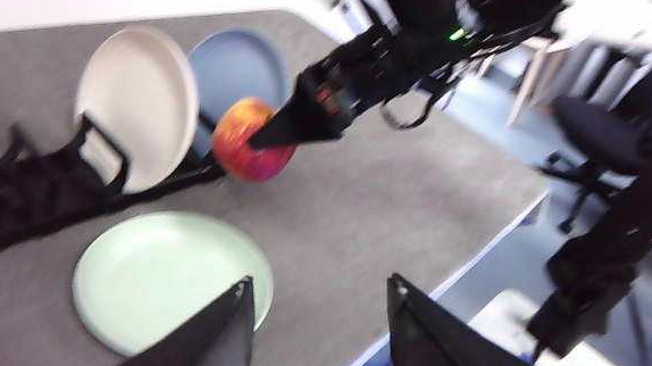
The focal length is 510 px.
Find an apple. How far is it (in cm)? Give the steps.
Position in the image: (243, 138)
Opposite edges: (224, 114), (280, 170)
Span in pixels = √((280 − 224)² + (170 − 114)²) = 79 px
True span ≈ 8.4 cm
Distance from the camera = focal length × true span / span in pixels = 510 × 8.4 / 79 = 54.2 cm
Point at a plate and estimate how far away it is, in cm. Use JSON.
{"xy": [172, 279], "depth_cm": 57.9}
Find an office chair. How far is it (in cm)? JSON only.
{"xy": [609, 136], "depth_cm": 223.2}
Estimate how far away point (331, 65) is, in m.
0.478
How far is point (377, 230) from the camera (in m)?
0.758
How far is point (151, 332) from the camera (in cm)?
52.3
